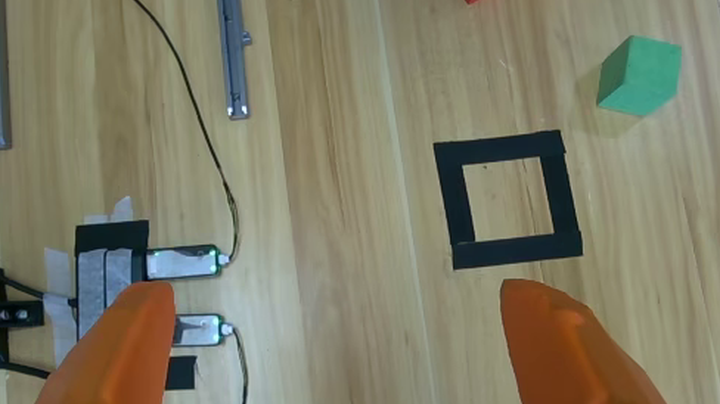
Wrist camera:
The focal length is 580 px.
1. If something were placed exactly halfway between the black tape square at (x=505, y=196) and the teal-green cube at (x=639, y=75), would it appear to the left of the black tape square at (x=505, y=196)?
no
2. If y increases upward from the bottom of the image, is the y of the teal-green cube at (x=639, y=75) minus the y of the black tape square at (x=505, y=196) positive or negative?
positive
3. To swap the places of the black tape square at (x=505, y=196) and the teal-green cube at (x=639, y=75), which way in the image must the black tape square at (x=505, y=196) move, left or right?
right
